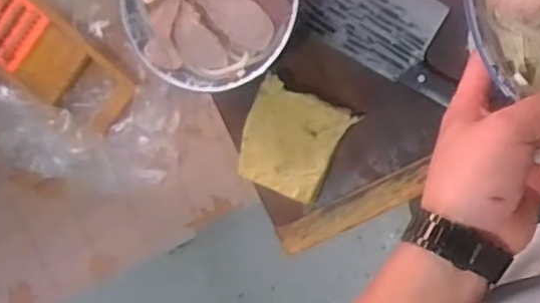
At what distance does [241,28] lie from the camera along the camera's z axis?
0.672 m

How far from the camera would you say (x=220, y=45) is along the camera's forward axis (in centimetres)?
68.3

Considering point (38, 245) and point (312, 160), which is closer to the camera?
point (312, 160)

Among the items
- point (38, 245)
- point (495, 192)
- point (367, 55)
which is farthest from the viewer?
point (38, 245)

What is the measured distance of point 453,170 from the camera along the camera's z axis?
363mm

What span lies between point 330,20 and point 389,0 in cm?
6.6

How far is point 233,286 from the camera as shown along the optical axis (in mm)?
1688

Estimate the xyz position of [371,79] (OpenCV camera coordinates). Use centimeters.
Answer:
(11.0, -7.6, 69.6)

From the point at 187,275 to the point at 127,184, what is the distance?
870 mm

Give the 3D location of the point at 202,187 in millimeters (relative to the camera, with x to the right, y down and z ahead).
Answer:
(-79, 45, 822)

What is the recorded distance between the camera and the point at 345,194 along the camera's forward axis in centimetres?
72.1

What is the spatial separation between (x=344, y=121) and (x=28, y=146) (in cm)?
41.5

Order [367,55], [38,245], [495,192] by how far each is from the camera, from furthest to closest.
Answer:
1. [38,245]
2. [367,55]
3. [495,192]

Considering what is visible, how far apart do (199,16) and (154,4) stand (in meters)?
0.053

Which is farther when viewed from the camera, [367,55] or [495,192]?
[367,55]

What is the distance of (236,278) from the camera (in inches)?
66.41

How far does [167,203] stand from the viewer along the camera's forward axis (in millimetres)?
835

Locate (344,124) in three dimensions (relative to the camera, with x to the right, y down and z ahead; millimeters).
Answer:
(81, -28, 695)

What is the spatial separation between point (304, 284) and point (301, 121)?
1134mm

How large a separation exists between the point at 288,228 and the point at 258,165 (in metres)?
0.083

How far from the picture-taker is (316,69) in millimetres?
726

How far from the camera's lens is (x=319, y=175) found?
702mm
